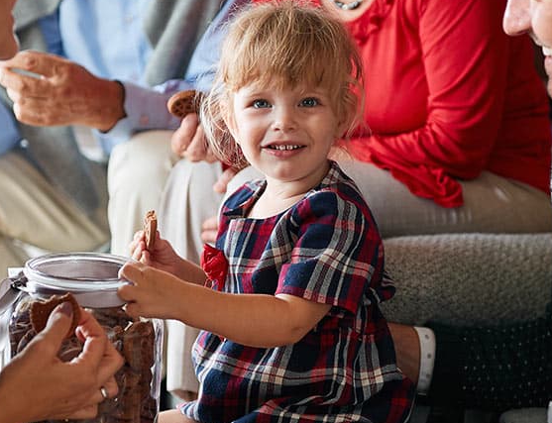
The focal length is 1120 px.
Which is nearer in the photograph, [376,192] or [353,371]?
[353,371]

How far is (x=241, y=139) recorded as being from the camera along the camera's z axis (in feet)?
4.75

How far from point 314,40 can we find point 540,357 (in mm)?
525

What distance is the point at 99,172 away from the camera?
2500mm

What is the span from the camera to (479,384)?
152 cm

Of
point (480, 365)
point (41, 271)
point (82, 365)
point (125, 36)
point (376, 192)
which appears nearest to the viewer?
point (82, 365)

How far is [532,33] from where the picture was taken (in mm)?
1249

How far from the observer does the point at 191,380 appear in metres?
1.86

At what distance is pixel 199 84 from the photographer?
1.79m

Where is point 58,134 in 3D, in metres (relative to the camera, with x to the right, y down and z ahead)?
(-0.48, -0.17, 2.46)

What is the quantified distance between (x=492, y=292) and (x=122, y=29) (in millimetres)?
1152

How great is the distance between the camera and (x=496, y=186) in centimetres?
204

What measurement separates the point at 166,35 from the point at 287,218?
1.08 meters

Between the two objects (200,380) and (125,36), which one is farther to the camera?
(125,36)

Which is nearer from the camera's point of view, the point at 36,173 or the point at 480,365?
the point at 480,365

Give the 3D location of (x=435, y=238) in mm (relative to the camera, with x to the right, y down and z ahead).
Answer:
(247, 41, 1746)

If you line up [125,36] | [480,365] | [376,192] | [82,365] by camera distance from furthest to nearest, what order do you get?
[125,36], [376,192], [480,365], [82,365]

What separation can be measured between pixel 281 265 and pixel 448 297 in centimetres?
38

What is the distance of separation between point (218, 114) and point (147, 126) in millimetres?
653

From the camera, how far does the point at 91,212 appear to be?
2513 millimetres

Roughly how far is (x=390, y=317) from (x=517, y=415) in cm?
24

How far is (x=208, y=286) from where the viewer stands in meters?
1.44

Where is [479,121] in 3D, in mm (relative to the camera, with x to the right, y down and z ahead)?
(356, -158, 1977)
